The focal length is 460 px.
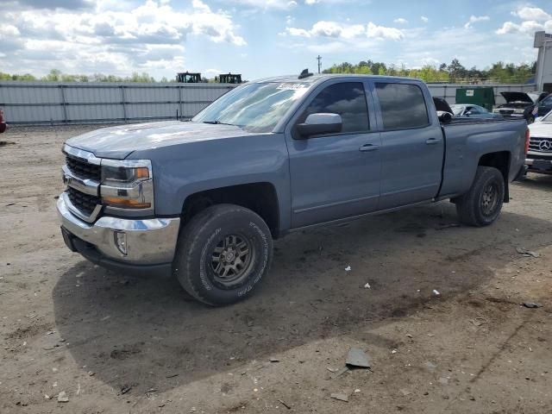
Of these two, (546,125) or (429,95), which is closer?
(429,95)

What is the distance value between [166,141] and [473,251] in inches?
152

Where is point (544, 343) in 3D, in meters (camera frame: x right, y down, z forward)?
(2.02, 1.03, 3.46)

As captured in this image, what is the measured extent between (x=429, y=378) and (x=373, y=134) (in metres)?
2.58

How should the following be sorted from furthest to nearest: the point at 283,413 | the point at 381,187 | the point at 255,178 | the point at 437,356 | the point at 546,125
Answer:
the point at 546,125
the point at 381,187
the point at 255,178
the point at 437,356
the point at 283,413

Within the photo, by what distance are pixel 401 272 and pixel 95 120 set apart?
23.7 metres

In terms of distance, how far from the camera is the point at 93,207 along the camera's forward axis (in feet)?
12.3

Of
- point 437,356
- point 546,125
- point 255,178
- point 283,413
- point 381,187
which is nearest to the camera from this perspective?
point 283,413

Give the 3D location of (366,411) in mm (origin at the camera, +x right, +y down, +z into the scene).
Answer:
(532, 1210, 2723)

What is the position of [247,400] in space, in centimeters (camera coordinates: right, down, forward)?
(-18, 118, 282)

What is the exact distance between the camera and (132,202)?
3.43 m

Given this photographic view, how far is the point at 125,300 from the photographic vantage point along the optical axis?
4164mm

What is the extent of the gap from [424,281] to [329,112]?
1.94 metres

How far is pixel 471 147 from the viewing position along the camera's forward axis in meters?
5.91

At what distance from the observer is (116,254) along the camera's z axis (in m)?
3.53

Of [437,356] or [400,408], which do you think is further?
[437,356]

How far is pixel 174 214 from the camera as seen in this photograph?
3.54 meters

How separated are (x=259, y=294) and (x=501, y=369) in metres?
2.08

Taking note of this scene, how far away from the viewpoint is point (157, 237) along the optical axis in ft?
11.4

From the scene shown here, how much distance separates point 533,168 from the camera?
906 cm

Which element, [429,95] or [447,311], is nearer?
[447,311]

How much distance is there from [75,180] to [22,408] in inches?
72.4

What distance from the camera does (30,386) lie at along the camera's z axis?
9.67ft
